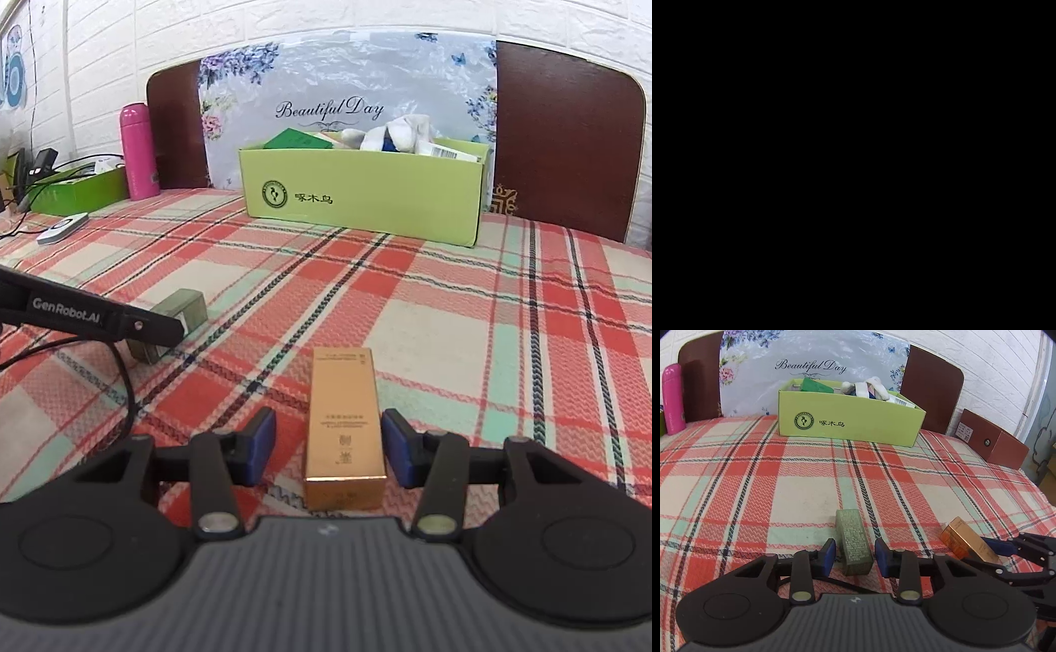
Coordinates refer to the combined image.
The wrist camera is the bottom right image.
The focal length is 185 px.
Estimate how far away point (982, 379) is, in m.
0.432
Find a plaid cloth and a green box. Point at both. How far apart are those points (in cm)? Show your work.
Plaid cloth: at (799, 488), depth ≈ 21.9 cm
Green box: at (855, 543), depth ≈ 14.1 cm
Difference in the image plane ≈ 8.4 cm
Depth difference = 21.9 - 14.1 = 7.8 cm
Straight-line distance = √(difference in the image plane² + depth difference²) = √(8.4² + 7.8²) = 11.5 cm
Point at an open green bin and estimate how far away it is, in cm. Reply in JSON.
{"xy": [848, 421], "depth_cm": 31.3}
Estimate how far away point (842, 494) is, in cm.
22.5
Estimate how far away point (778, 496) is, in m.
0.202
